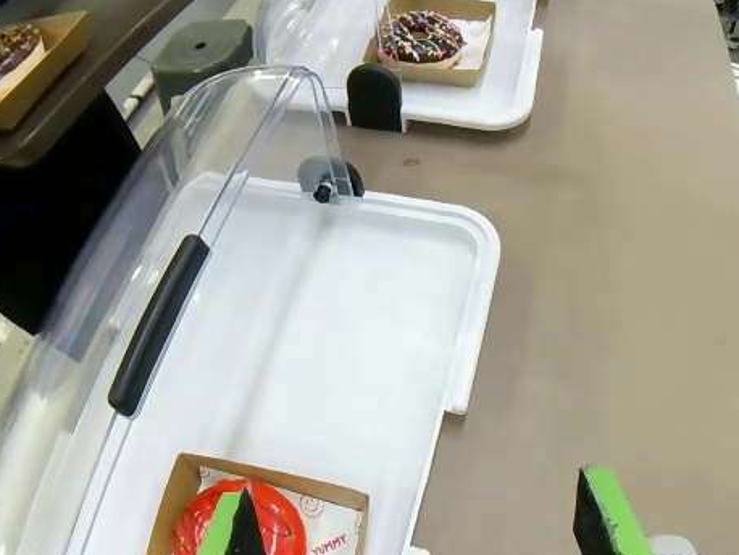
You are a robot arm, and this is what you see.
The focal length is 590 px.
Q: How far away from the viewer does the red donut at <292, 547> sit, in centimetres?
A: I'd estimate 34.8 centimetres.
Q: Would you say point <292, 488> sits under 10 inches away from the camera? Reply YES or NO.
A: NO.
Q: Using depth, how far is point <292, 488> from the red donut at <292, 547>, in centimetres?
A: Roughly 5.0 centimetres.
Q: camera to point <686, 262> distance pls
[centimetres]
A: The camera is 47.3 centimetres from point <686, 262>.
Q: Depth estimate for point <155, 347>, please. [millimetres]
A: It's about 254 millimetres away.
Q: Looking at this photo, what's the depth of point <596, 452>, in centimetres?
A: 39.6 centimetres, roughly.
